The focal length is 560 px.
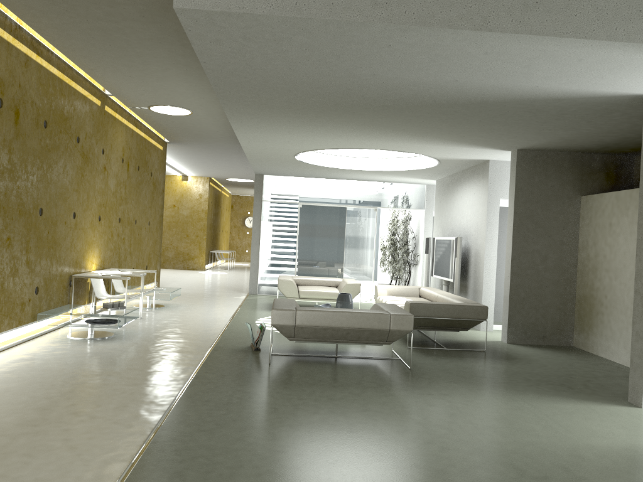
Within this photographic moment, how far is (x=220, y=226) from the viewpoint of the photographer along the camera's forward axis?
2336cm

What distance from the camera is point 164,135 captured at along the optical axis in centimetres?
1163

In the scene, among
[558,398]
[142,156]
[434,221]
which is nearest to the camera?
[558,398]

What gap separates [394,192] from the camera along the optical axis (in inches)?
500

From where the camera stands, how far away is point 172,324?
787 cm

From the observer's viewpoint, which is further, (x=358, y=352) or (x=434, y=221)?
(x=434, y=221)

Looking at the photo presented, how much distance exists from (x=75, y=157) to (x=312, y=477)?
5.79 metres

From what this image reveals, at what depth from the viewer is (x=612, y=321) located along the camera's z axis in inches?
271

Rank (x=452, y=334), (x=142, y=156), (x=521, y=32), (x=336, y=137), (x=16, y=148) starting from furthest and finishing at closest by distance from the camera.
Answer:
1. (x=142, y=156)
2. (x=452, y=334)
3. (x=336, y=137)
4. (x=16, y=148)
5. (x=521, y=32)

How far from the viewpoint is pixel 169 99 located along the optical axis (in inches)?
331

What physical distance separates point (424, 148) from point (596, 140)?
2242mm

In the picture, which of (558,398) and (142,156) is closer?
(558,398)

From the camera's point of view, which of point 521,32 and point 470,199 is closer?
point 521,32

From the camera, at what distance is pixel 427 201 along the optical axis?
41.8ft

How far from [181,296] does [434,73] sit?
8161mm

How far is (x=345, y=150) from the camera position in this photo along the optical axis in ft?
33.9

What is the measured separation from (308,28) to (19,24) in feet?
11.9

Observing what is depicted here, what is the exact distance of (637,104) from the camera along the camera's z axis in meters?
5.13

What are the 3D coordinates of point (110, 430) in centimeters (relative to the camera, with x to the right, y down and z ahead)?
(-136, 122, 358)

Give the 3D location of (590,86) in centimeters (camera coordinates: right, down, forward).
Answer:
(226, -129, 467)

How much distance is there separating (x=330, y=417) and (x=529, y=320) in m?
4.62

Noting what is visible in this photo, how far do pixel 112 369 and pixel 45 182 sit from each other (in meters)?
2.59

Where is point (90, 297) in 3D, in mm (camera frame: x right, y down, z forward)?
(-3371, 821, 8135)
